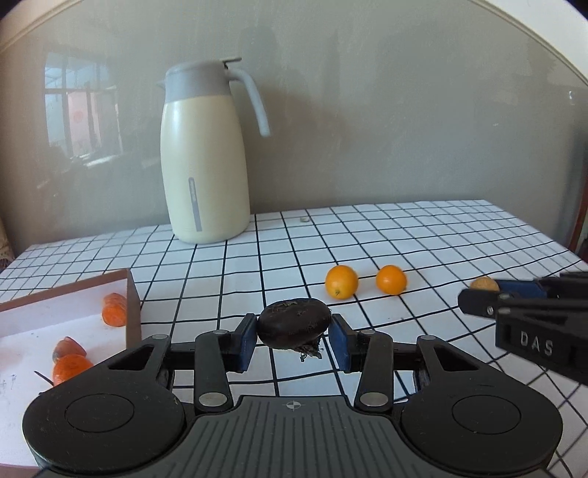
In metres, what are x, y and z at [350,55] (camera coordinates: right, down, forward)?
(0.106, -0.373, 0.412)

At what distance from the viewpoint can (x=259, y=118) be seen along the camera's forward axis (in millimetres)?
356

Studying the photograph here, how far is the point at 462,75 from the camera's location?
1.455 feet

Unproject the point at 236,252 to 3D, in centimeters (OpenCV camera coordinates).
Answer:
(-8.0, -0.3, 37.8)

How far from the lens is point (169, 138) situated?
330mm

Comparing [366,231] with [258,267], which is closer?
[258,267]

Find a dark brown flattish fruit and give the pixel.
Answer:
(294,326)

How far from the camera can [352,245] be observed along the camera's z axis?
1.262 ft

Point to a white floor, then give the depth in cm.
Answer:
(196, 295), 29.2 cm

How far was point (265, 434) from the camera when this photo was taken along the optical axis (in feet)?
0.163

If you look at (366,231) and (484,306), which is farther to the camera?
(366,231)

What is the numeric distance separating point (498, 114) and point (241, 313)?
0.750m

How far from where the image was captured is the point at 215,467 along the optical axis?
39mm

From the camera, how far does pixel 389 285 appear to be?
0.271 meters

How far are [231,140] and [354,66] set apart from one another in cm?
28.8

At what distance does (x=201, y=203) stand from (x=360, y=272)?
231 millimetres

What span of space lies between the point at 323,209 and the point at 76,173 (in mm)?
521

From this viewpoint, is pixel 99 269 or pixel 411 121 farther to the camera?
pixel 411 121

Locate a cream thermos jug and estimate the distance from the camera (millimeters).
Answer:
(204,154), 340 millimeters

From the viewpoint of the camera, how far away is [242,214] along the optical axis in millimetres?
416
